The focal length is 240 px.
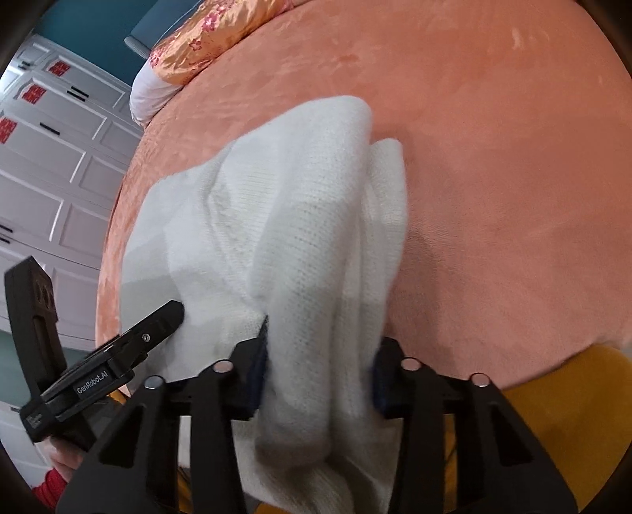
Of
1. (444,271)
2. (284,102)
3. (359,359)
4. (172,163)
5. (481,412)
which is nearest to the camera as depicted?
(481,412)

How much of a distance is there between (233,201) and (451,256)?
0.129 metres

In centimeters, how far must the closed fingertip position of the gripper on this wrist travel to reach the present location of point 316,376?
5.2

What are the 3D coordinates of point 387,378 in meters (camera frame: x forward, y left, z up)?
(0.068, -0.022, -0.038)

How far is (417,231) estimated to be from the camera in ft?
0.409

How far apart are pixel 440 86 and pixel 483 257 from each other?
5.70 inches

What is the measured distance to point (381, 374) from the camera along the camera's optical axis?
70 mm

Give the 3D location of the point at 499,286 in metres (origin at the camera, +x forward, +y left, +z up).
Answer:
(0.095, -0.091, -0.014)

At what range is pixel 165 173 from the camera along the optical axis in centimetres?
34.9

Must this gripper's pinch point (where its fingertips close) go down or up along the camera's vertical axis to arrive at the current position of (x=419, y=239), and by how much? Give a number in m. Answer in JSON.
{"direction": "up", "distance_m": 0.047}

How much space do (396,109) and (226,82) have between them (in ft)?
1.359

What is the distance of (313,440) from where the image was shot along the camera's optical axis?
0.241ft

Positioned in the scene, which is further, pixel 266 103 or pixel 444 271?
pixel 266 103

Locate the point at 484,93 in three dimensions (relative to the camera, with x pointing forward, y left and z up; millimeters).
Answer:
(119, -128, 126)

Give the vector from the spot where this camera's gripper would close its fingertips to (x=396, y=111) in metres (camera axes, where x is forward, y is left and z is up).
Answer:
(0.026, -0.060, 0.151)

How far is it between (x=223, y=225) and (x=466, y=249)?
0.137m

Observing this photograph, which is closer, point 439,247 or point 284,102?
point 439,247

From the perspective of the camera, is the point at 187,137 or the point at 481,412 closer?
the point at 481,412

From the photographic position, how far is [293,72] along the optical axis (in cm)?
25.4

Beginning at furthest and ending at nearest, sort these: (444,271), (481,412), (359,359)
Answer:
(444,271) > (359,359) > (481,412)

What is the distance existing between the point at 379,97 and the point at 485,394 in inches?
8.37

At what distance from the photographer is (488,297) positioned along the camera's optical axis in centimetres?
9.7

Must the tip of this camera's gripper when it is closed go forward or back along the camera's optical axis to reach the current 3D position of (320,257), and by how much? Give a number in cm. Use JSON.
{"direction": "back", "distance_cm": 4.2}

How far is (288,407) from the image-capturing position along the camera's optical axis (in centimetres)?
7.4

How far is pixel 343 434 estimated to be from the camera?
0.257 ft

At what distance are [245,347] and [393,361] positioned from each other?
0.055 metres

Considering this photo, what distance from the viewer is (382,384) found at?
6.6 cm
